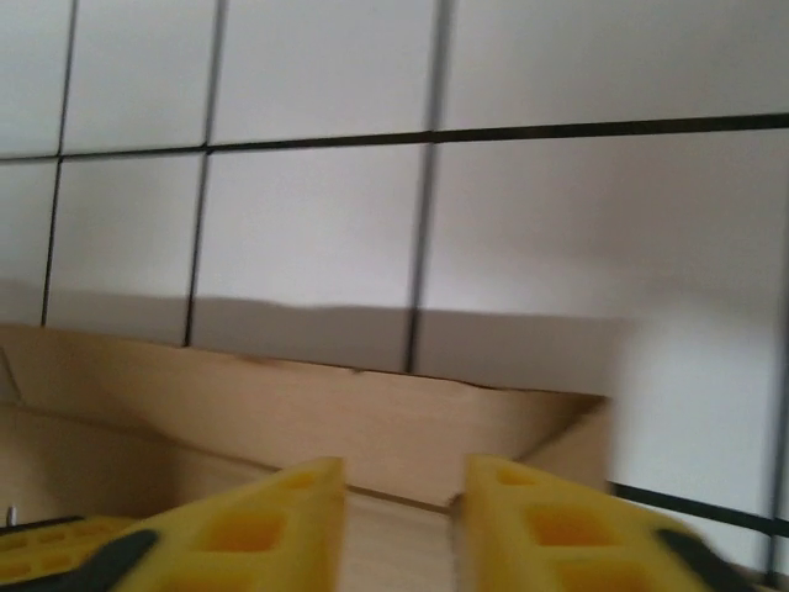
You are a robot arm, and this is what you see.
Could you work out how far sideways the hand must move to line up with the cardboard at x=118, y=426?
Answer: Best guess: 12.5 centimeters left.
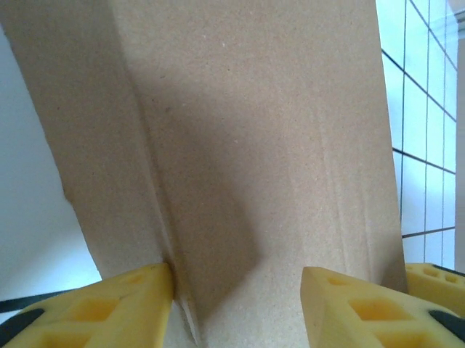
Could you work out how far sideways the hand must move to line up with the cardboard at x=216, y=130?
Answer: Best guess: 0.6 centimeters left.
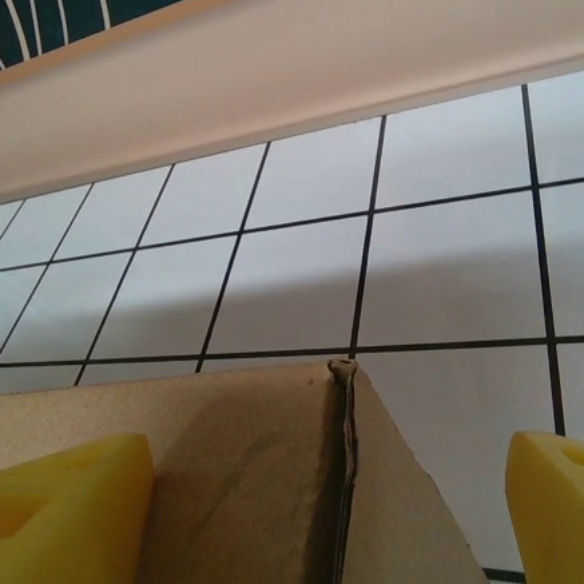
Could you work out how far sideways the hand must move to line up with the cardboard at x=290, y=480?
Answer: Best guess: 0.6 centimeters left.
